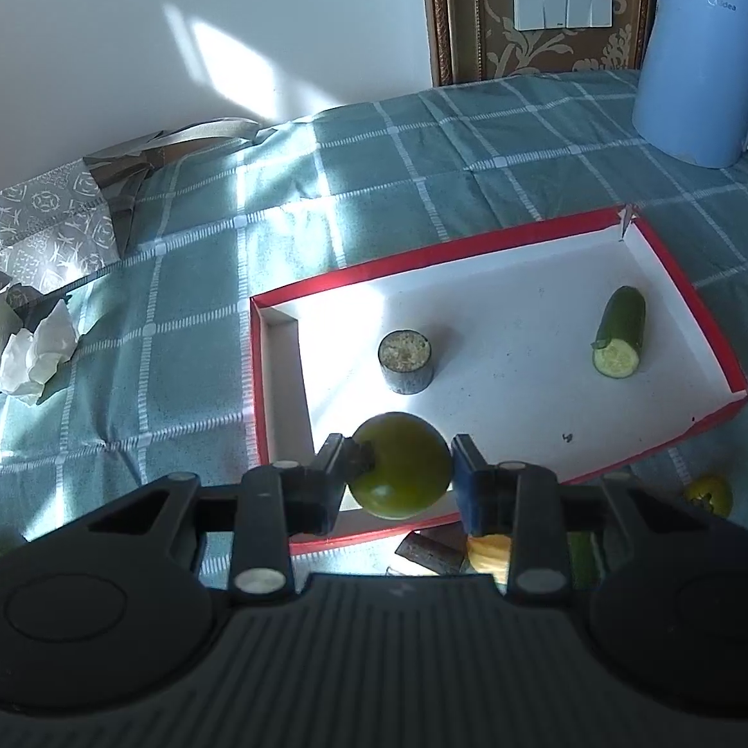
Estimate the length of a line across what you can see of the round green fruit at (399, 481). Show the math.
Real span: about 3.3 cm
Endpoints: (396, 520), (406, 413)
Apparent span = sqrt((406 - 396)^2 + (520 - 413)^2) = 107 px
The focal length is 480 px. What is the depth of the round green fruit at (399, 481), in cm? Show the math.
Distance from the camera = focal length * real span / apparent span = 480 * 3.3 / 107 = 14.8 cm
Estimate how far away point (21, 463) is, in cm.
30.7
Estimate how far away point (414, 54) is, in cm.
64.5
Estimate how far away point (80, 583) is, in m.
0.051
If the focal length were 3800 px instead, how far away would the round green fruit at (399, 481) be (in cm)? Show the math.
Distance from the camera = focal length * real span / apparent span = 3800 * 3.3 / 107 = 117.2 cm
